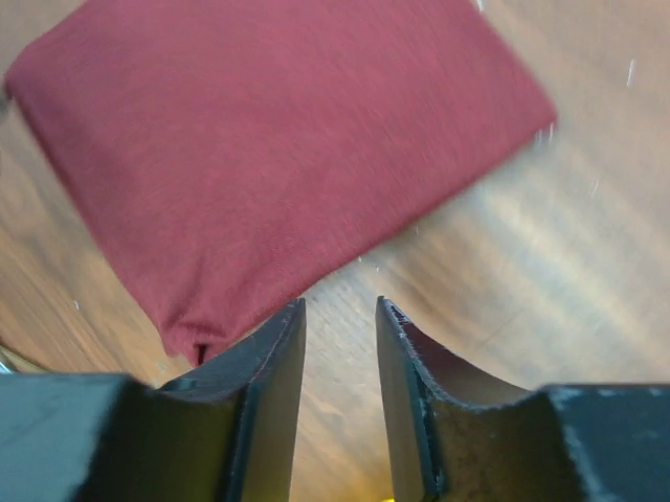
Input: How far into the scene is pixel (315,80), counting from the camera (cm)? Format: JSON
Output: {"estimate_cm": 24.4}
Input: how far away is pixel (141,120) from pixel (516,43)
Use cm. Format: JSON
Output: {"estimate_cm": 23.5}
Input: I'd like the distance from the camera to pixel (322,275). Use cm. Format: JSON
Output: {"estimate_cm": 24.4}
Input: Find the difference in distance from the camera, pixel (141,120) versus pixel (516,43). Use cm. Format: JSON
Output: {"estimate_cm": 5.9}
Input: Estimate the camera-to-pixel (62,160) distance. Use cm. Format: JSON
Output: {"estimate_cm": 29.0}
